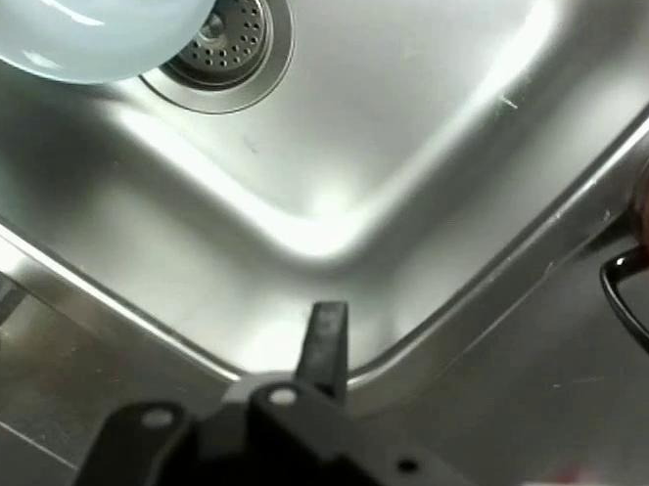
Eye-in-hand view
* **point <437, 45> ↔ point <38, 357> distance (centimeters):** 34.1
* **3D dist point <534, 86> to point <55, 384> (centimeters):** 38.5
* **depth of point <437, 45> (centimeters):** 48.9
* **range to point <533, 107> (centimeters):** 48.5
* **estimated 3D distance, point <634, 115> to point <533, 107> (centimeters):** 12.8
